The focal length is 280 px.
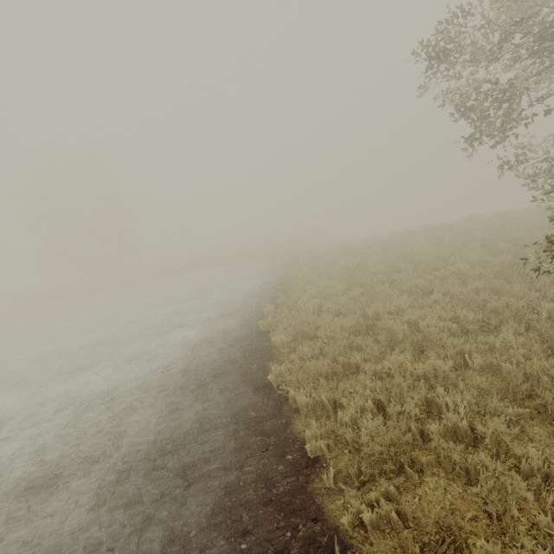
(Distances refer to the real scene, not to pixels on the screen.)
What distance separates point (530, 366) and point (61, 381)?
11.3 meters

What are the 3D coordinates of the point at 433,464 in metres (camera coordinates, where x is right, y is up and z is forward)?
(1.83, -2.19, 3.24)

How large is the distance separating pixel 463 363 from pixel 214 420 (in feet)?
15.1

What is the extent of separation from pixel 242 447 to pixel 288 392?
1347mm

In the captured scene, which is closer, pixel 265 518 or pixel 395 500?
pixel 395 500

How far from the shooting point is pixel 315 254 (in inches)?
682

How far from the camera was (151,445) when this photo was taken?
4.74 metres

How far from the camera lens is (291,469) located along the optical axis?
3.66 m

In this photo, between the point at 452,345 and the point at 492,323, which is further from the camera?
the point at 492,323

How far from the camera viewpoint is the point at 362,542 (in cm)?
271

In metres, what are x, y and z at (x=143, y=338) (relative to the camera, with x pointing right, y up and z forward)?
(-5.19, -2.37, 10.75)

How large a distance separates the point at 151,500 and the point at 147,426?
5.77ft

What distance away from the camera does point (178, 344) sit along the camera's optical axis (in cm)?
919

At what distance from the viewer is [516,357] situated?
4.40 m

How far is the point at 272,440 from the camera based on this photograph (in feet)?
13.8

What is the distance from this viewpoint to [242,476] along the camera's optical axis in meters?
3.73

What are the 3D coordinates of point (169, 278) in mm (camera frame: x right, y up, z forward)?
(-10535, -127, 27078)

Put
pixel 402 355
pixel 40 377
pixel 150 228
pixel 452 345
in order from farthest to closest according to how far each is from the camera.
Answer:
1. pixel 150 228
2. pixel 40 377
3. pixel 452 345
4. pixel 402 355

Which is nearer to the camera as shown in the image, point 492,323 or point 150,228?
point 492,323

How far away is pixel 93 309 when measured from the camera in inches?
786

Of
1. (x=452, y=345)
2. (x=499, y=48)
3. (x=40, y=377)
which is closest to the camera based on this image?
(x=452, y=345)
